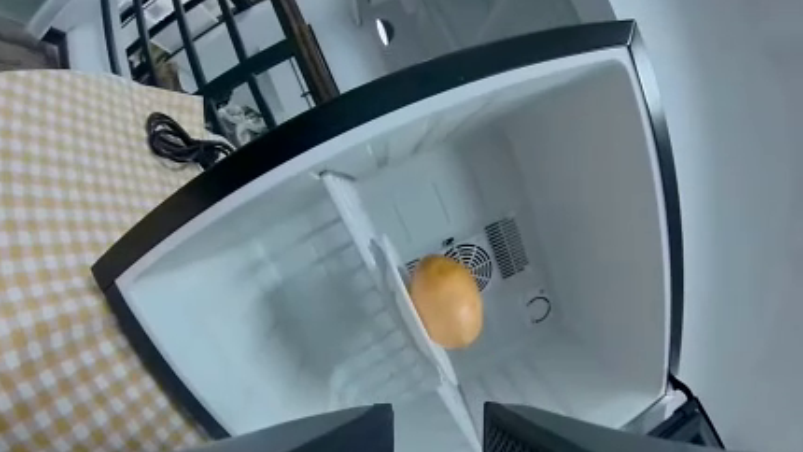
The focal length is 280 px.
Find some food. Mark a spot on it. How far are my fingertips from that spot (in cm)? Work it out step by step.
Where the fingertips would meet: at (452, 393), depth: about 11.0 cm
Food: at (445, 296), depth: about 24.8 cm
Ahead = object depth - fingertip depth = 24.8 - 11.0 = 13.8 cm
Right of the fingertips: about 0.2 cm
Down from the fingertips: about -2.5 cm
Straight-line distance = sqrt(ahead^2 + right^2 + down^2) = sqrt(13.8^2 + 0.2^2 + (-2.5)^2) = 14.0 cm
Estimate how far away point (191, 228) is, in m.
0.148
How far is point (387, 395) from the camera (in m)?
0.455
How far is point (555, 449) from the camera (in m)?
0.060
